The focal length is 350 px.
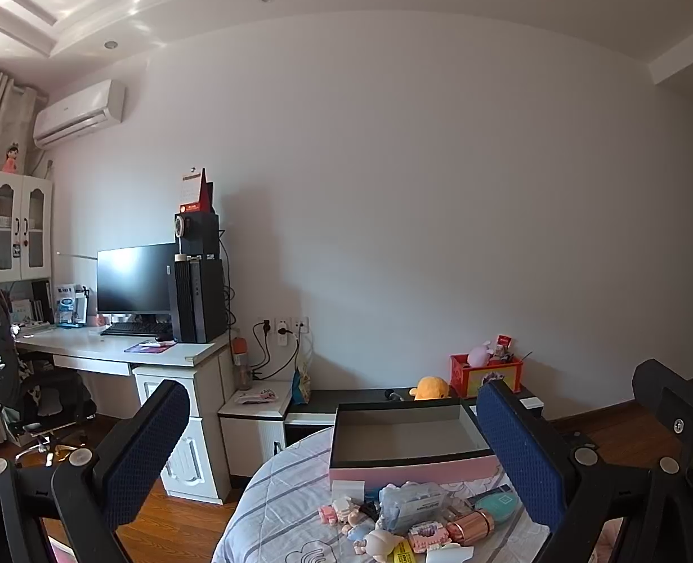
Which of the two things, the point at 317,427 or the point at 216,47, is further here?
the point at 216,47

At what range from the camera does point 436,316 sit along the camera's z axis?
170.7 centimetres

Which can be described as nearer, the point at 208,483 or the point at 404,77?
the point at 208,483

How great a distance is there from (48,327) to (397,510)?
90.18 inches

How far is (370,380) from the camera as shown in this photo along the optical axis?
1.726 m

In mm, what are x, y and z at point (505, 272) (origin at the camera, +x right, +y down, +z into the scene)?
(839, -46, 1691)

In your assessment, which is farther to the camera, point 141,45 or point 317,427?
point 141,45

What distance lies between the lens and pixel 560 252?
1679 millimetres

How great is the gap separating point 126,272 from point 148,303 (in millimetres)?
215

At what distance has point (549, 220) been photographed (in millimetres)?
1674

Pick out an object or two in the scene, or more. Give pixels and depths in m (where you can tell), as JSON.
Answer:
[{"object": "office chair", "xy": [1, 374]}, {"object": "rose-gold cylinder", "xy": [471, 526], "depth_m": 0.337}]

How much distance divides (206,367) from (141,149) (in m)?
1.384

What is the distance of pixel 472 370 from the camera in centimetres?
149.9

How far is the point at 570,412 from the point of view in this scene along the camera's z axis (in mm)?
1712

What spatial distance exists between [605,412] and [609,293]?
0.795 m

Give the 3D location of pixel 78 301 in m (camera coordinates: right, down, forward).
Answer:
(-1.691, 0.127, 1.714)

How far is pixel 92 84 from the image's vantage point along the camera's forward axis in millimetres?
1698

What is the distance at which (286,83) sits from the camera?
5.496ft
